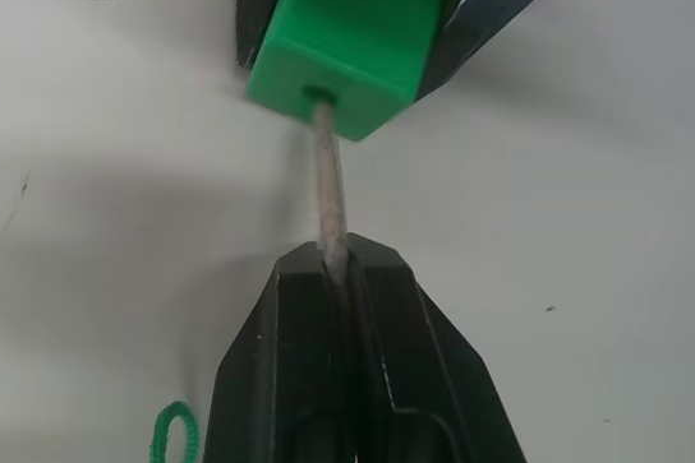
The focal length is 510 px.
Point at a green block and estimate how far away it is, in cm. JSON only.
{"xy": [353, 26], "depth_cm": 8.9}
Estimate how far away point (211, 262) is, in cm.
10.6
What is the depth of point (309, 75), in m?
0.093
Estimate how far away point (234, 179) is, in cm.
10.9
